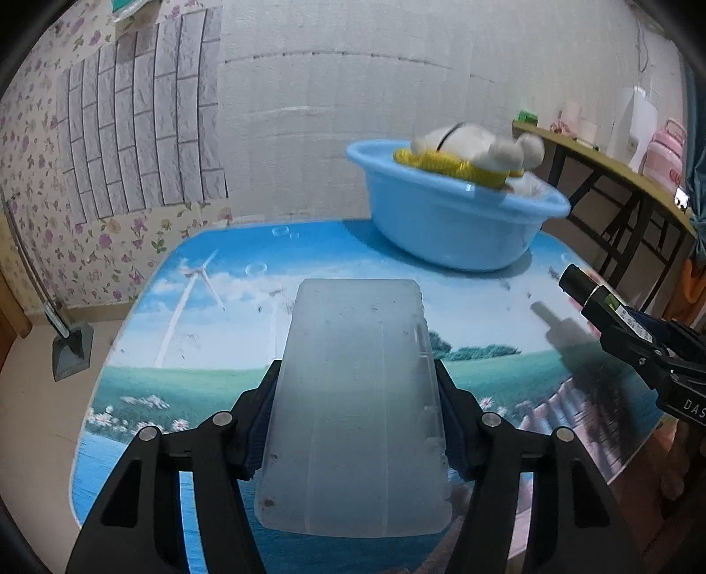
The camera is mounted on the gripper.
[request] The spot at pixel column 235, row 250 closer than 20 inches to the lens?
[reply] Yes
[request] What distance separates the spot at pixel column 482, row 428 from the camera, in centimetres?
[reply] 7
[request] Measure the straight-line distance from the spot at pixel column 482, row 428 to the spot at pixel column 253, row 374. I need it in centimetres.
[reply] 13
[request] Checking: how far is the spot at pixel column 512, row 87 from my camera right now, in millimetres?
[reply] 552
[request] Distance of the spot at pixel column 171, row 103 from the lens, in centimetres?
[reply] 45
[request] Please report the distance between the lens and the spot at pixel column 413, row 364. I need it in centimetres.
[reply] 9
